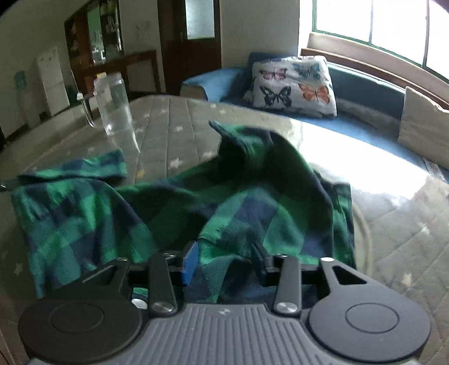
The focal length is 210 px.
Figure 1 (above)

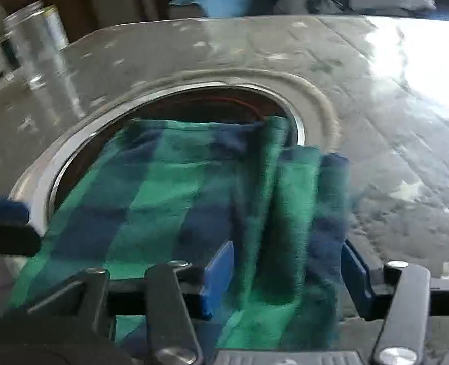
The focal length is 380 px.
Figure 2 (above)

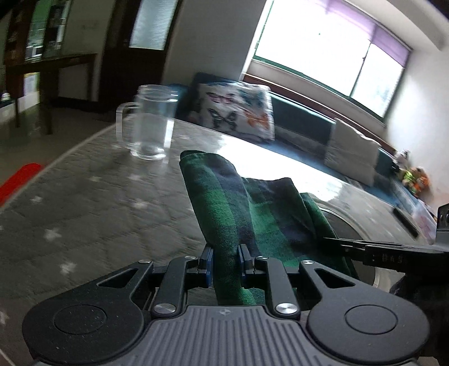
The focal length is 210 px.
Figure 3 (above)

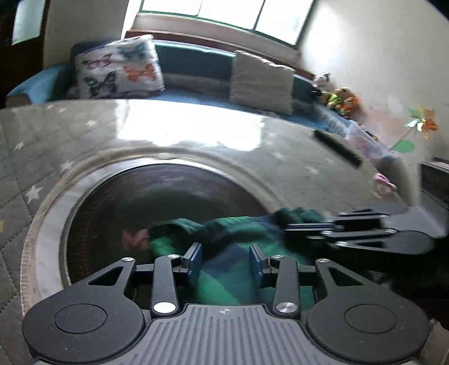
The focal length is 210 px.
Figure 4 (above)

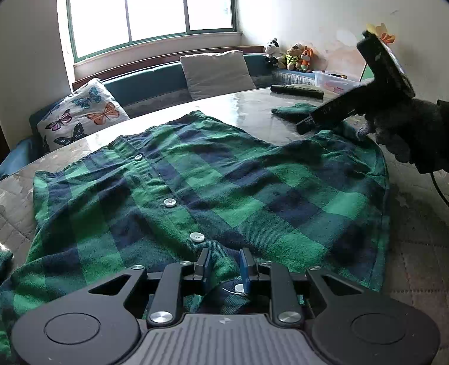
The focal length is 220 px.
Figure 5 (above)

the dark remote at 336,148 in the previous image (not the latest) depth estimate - 50.4cm
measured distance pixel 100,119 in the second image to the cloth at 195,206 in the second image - 27.9cm
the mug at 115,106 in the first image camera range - 43.1cm
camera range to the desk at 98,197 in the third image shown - 29.3cm
